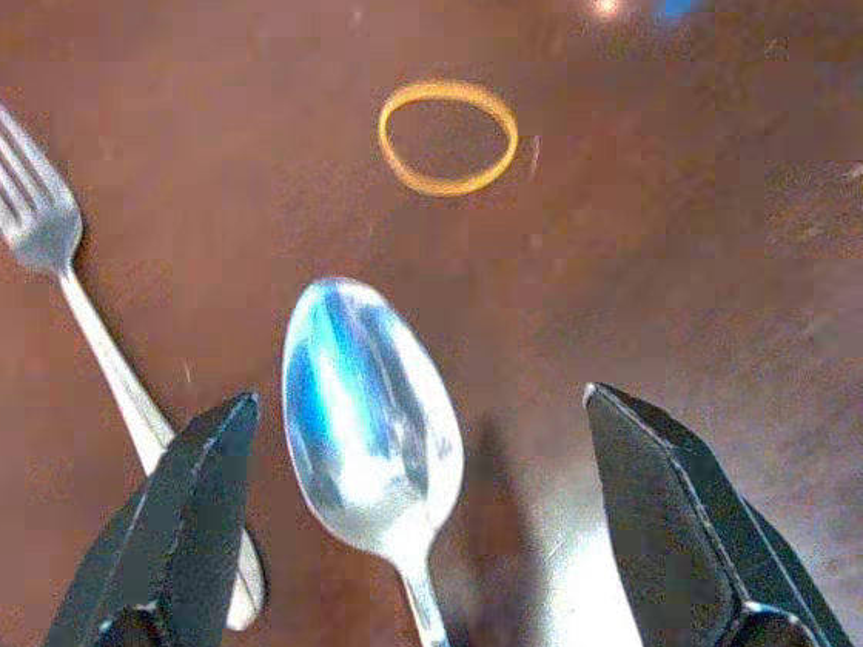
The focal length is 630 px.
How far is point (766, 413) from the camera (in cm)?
14.9
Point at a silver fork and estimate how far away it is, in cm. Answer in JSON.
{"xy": [25, 194], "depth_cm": 19.8}
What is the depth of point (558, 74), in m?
0.192
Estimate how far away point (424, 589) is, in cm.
13.8
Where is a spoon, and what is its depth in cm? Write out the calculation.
Location: (375, 441)
Endpoints: (312, 510), (462, 472)
Size in the image = sqrt((462 - 312)^2 + (510 - 472)^2) = 155 px
Real size: about 3.6 cm
Depth = focal length * real size / size in the image = 630 * 3.6 / 155 = 14.6 cm
